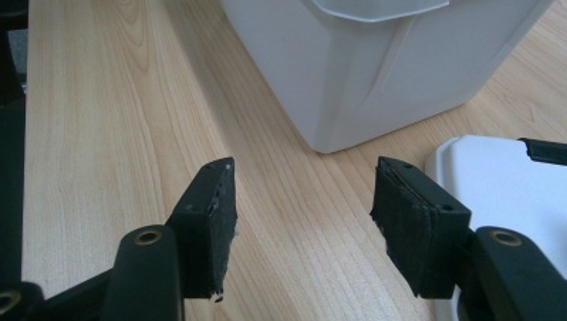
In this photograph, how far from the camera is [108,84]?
0.874ft

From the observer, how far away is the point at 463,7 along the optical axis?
15.2 cm

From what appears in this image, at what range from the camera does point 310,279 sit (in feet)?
0.60

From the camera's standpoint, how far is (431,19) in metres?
0.15

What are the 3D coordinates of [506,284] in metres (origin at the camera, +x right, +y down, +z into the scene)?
(0.039, 0.022, 0.054)

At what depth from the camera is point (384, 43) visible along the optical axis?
148 millimetres

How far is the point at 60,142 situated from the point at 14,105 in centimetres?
20.9

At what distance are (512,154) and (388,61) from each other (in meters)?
0.11

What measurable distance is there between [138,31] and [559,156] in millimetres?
366

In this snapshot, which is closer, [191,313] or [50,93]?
[191,313]

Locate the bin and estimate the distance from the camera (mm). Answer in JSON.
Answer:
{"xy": [375, 63], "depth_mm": 160}

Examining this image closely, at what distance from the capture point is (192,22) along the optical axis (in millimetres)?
321

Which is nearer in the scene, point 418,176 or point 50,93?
point 418,176

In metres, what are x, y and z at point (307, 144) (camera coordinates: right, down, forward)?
(0.019, -0.012, 0.237)

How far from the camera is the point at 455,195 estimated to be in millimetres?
187

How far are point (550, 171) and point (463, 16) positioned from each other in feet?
0.39

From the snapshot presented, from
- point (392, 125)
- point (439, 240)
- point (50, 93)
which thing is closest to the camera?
point (439, 240)

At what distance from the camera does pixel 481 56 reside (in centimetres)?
20.0
